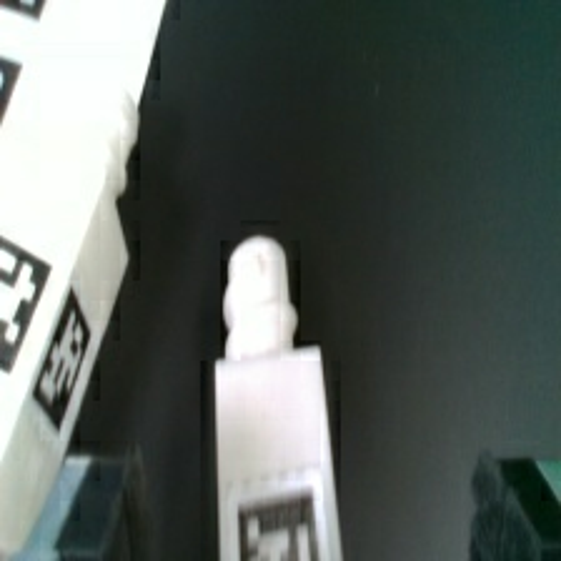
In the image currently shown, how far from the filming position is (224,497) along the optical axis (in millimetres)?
99

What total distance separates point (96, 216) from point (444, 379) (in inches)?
4.85

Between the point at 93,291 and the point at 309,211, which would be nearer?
the point at 93,291

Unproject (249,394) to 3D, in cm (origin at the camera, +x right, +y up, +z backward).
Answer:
(-0.9, -1.8, -10.6)

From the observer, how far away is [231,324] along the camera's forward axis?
12.2 centimetres

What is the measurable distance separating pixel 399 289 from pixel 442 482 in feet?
0.139

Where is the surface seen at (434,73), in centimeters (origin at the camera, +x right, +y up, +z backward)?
(7.2, 5.5, -19.1)

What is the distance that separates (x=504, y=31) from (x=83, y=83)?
198mm

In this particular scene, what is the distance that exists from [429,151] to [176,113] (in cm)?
11.1

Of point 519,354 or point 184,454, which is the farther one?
point 519,354

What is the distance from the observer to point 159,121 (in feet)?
0.538

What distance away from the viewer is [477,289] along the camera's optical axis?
0.524 feet

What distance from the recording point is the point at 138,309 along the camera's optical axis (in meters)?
0.140

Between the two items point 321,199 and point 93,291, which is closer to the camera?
point 93,291

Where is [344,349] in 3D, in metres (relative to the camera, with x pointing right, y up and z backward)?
(0.022, -0.015, -0.145)

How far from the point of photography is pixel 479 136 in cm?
18.3

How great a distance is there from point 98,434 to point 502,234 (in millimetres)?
162

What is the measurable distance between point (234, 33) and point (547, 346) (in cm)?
15.1

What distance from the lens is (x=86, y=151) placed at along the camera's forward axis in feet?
0.409

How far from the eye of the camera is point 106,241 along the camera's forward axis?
12.7 cm

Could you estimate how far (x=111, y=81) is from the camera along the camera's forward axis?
5.46 inches
